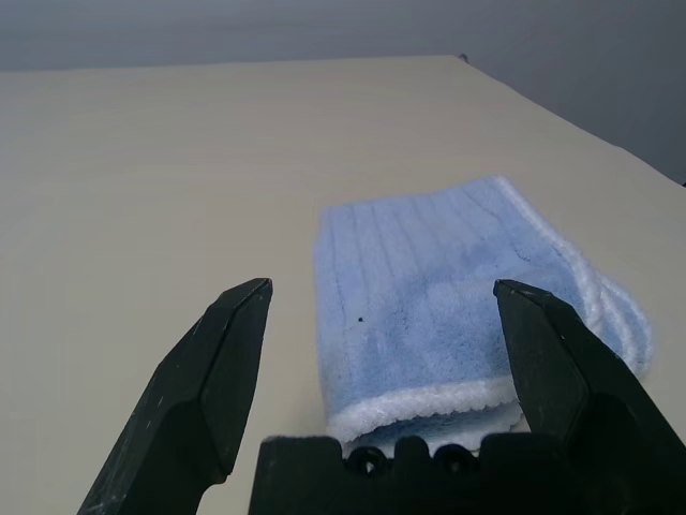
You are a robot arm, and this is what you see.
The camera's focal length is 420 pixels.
Query: farther from camera: the point at x=124, y=306 than the point at x=531, y=16? Yes or no?
Result: No
Query: In this picture, how far from the camera is the point at x=121, y=39, in metres? Roughly is fine.
Result: 0.78 m
Query: Who's farther from the camera here, the point at x=306, y=289 or the point at x=580, y=423?
Result: The point at x=306, y=289
Query: distance camera the point at x=229, y=337
Use metres. Roughly is fine.
Result: 0.09 m
